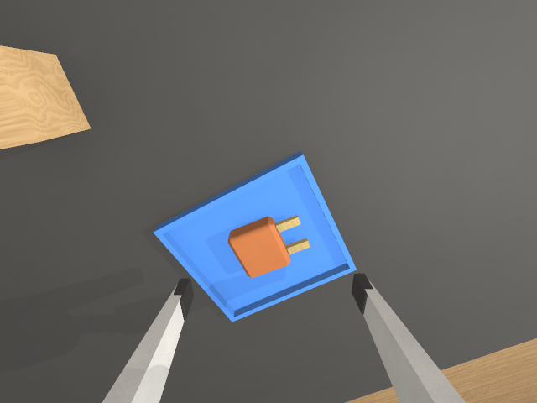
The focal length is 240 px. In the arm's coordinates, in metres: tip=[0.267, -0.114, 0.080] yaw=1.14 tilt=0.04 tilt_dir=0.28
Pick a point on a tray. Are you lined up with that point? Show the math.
Tray: pixel (244, 207)
Where the gripper would land: (271, 266)
Error right in the picture ≈ -0.017 m
Error up in the picture ≈ 0.043 m
Picture right, in the arm's axes = (cos(yaw), sin(yaw)) = (cos(1.14), sin(1.14)) = (0.418, 0.909)
Picture up, in the arm's axes = (-sin(yaw), cos(yaw)) = (-0.909, 0.418)
Move = error right · picture right + error up · picture up = -0.017 · (0.418, 0.909) + 0.043 · (-0.909, 0.418) = (-0.046, 0.003) m
Target = tip + move = (0.267, -0.114) + (-0.046, 0.003) = (0.221, -0.111) m
Distance to move = √((-0.046)² + 0.003²) = 0.046 m
Lined up (within 0.02 m)? 0.046 ≥ 0.02, so no
